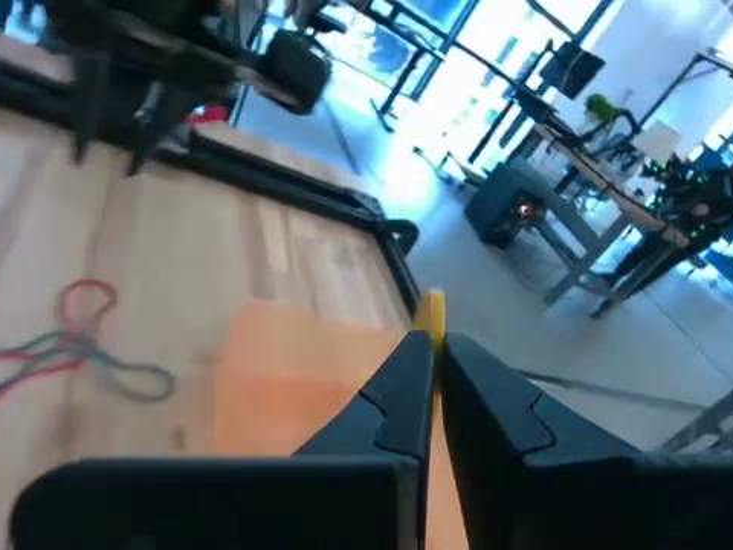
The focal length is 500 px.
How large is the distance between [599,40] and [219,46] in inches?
195.56

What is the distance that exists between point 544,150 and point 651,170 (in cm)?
80.6

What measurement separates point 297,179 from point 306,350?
352 millimetres

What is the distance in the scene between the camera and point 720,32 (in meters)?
4.13

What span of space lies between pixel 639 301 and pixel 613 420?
2434 mm

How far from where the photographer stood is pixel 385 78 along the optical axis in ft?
14.80

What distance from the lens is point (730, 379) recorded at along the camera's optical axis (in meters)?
4.08

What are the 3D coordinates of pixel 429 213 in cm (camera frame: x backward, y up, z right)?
(-359.1, 44.8, 46.4)

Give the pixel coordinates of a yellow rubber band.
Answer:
[431, 312]

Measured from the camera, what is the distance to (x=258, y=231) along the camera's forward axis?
59.4 centimetres

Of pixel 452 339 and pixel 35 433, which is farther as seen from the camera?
pixel 35 433

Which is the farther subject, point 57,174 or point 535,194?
point 535,194

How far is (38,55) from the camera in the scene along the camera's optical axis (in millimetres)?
592

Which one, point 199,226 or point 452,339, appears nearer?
point 452,339

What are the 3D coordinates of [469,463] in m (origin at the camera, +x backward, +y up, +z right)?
(-0.084, -0.032, 0.018)

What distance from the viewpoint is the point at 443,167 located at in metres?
4.38

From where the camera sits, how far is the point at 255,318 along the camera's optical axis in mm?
391

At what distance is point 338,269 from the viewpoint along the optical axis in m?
0.62
